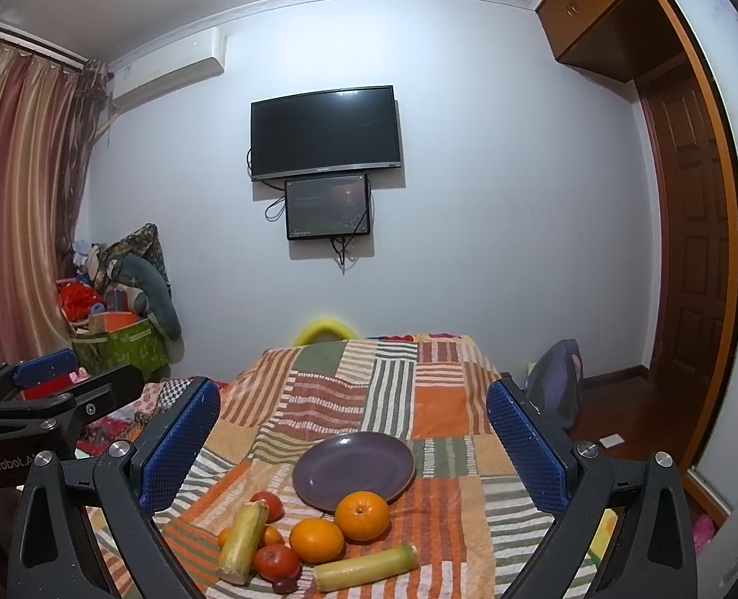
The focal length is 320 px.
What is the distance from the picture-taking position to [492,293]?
1.523 meters

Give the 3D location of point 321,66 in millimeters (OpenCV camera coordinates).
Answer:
(-231, -1232, 1338)

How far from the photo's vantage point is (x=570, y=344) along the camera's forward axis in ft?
4.402

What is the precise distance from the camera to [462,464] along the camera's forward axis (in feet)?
1.477

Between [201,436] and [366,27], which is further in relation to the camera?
[366,27]

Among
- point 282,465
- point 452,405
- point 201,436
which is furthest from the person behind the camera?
point 452,405

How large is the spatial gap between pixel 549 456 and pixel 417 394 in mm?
635

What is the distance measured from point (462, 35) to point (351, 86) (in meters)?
0.748

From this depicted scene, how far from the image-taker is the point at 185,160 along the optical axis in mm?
1435

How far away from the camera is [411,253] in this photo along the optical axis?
4.919ft

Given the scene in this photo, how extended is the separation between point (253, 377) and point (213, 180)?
4.007ft

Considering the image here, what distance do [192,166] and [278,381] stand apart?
4.563 feet

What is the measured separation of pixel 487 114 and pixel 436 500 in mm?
1662

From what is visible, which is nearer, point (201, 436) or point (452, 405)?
point (201, 436)

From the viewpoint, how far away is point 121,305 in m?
1.282

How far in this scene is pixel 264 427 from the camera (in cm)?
58.4

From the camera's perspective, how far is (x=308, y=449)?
1.664ft

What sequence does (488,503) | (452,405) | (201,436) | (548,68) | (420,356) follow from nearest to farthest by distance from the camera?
(201,436), (488,503), (452,405), (420,356), (548,68)

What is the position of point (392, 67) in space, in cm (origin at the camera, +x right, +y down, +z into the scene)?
(14.0, -120.5, 133.3)

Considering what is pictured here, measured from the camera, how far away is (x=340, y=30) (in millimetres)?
1292

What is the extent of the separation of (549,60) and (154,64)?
2.379m

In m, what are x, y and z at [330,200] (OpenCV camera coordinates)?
(-0.171, -0.449, 1.387)
